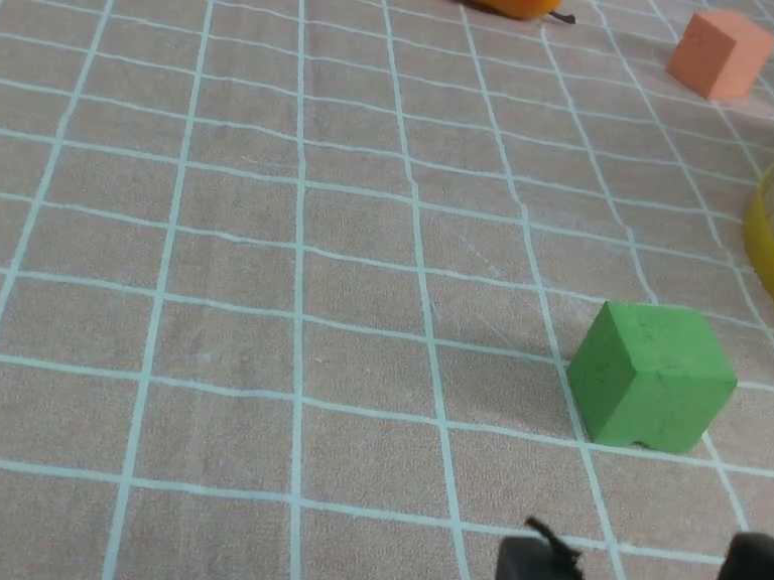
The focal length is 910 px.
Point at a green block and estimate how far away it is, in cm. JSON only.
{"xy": [648, 376], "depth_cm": 27.9}
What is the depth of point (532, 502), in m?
0.28
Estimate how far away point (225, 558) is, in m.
0.25
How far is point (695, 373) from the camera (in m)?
0.28
